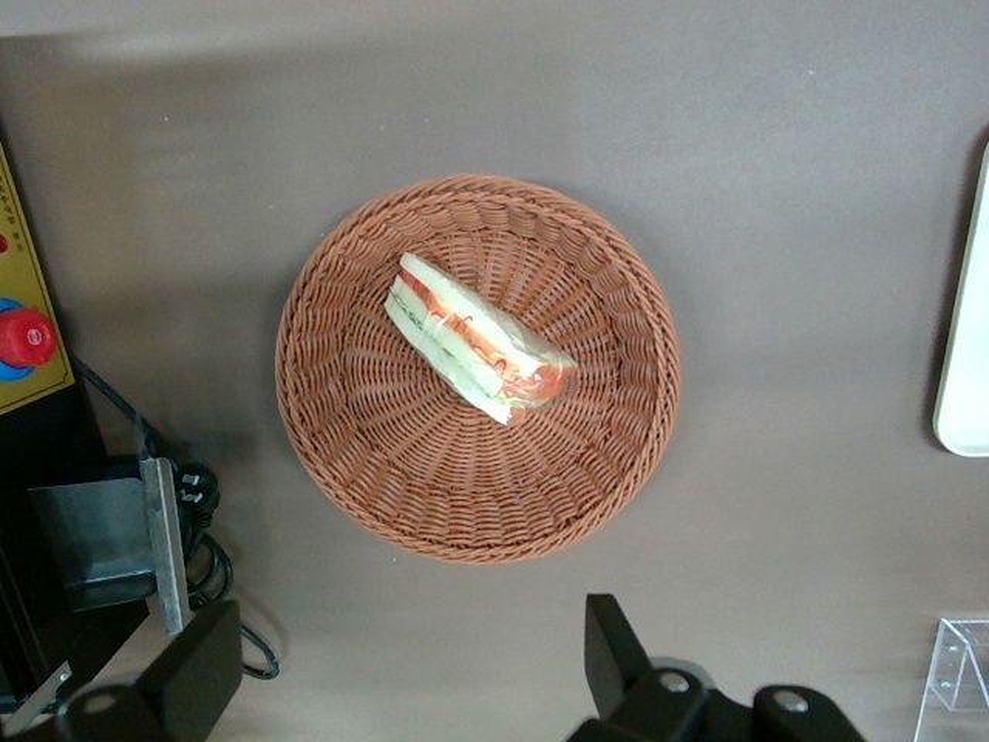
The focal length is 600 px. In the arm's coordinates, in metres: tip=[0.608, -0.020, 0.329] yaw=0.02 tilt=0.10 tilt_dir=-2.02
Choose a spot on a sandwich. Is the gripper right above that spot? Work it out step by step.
Sandwich: pixel (476, 340)
Going straight down, the gripper lands at: (491, 379)
Gap right in the image ≈ -0.010 m
Gap up in the image ≈ 0.020 m
Image right, in the arm's axes = (cos(yaw), sin(yaw)) = (cos(0.02), sin(0.02)) = (1.000, 0.020)
Image up, in the arm's axes = (-sin(yaw), cos(yaw)) = (-0.020, 1.000)
Move = gap right * image right + gap up * image up = -0.010 * (1.000, 0.020) + 0.020 * (-0.020, 1.000) = (-0.010, 0.020) m
New position = tip + move = (0.608, -0.020) + (-0.010, 0.020) = (0.598, 0.000) m
Length of the move = sqrt((-0.010)^2 + 0.020^2) = 0.022 m
Lined up (within 0.02 m)? 0.022 >= 0.02, so no
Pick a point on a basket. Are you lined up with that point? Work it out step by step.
Basket: pixel (340, 449)
Going straight down, the gripper lands at: (491, 379)
Gap right in the image ≈ -0.126 m
Gap up in the image ≈ -0.080 m
Image right, in the arm's axes = (cos(yaw), sin(yaw)) = (cos(0.02), sin(0.02)) = (1.000, 0.020)
Image up, in the arm's axes = (-sin(yaw), cos(yaw)) = (-0.020, 1.000)
Move = gap right * image right + gap up * image up = -0.126 * (1.000, 0.020) + (-0.080) * (-0.020, 1.000) = (-0.124, -0.083) m
New position = tip + move = (0.608, -0.020) + (-0.124, -0.083) = (0.484, -0.103) m
Length of the move = sqrt((-0.124)^2 + (-0.083)^2) = 0.149 m
Lined up (within 0.02 m)? 0.149 >= 0.02, so no
